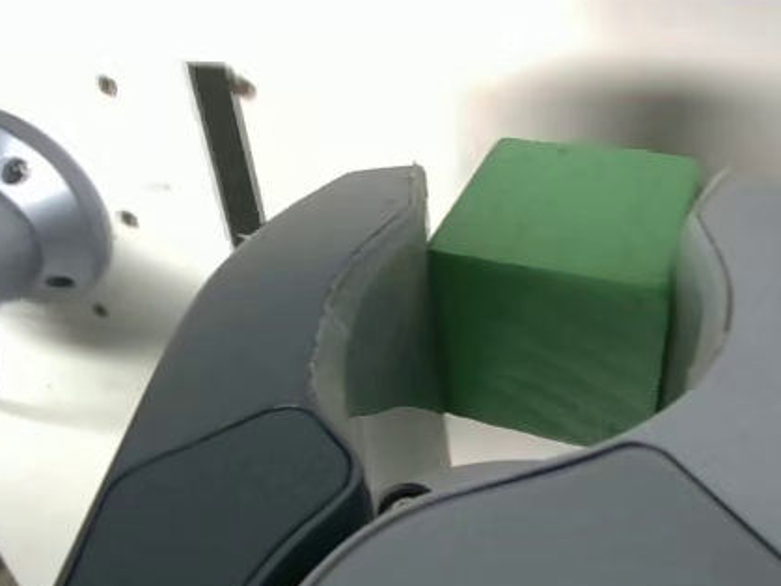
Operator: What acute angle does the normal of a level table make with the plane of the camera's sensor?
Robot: approximately 49 deg
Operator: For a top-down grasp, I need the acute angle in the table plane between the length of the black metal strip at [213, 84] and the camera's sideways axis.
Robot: approximately 83 deg
